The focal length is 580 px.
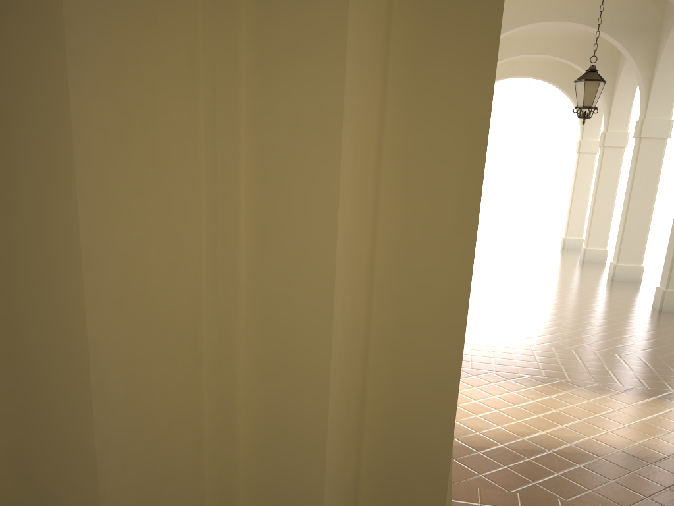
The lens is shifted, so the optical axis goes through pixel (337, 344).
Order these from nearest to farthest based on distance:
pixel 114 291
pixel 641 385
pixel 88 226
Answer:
pixel 88 226 → pixel 114 291 → pixel 641 385

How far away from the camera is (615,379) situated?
23.8 feet

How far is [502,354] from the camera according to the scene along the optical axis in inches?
319

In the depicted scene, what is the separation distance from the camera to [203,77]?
1503 mm

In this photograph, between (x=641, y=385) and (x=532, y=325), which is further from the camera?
(x=532, y=325)

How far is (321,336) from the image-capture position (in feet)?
6.06

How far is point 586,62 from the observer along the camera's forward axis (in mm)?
17357

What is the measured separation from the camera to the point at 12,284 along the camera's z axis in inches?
44.8

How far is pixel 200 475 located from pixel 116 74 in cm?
113

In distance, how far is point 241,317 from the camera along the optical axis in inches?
73.8

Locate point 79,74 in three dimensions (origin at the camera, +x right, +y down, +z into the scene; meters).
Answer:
(-0.46, -0.48, 1.03)

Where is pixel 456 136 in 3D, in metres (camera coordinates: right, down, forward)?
(0.52, -0.91, 2.53)

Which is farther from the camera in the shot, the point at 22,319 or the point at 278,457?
the point at 278,457

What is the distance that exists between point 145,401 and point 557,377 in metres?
6.69

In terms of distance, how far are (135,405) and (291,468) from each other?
0.78 m

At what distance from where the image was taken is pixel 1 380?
1205 mm

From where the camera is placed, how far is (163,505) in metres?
1.54

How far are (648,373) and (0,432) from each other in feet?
26.1

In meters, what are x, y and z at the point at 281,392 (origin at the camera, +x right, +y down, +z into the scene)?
(-0.19, 0.16, 1.93)

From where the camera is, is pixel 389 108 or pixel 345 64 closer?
pixel 345 64

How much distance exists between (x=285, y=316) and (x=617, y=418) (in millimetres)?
5278

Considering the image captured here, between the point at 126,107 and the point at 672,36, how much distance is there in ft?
51.5

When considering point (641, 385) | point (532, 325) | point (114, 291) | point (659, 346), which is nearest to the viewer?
point (114, 291)
